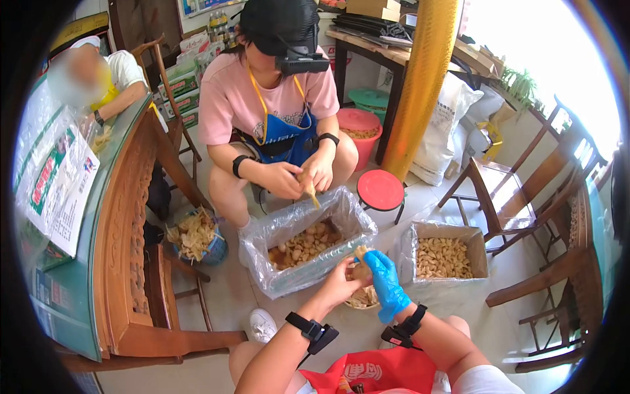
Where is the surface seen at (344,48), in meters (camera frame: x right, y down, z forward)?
(0.163, -0.980, 1.077)

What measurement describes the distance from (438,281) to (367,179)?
0.544 m

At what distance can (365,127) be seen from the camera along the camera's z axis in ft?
3.444

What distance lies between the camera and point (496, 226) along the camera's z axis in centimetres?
57.4

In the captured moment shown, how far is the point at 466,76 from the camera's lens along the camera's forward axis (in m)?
0.739

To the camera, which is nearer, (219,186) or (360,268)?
(360,268)

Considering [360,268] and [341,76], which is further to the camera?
[341,76]

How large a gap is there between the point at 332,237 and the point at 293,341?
2.159 ft

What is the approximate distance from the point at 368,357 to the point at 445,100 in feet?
3.634

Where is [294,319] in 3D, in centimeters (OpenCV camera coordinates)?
(-4.5, 21.7, 30.4)

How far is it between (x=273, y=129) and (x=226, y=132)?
0.557ft

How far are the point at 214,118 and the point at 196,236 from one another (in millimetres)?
490

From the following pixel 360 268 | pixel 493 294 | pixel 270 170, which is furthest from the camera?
pixel 493 294

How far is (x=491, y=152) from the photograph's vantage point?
1.008 metres

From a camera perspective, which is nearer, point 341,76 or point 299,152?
point 299,152

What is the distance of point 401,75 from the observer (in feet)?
2.630

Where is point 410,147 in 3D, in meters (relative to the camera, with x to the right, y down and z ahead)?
(0.435, -0.232, 0.878)

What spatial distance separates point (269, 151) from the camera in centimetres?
80.2

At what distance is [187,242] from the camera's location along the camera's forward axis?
664 mm

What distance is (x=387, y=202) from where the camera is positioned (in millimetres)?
847

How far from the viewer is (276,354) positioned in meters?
0.249

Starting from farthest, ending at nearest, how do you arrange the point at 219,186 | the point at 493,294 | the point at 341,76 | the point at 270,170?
the point at 341,76 → the point at 493,294 → the point at 219,186 → the point at 270,170

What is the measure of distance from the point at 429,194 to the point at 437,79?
729 millimetres
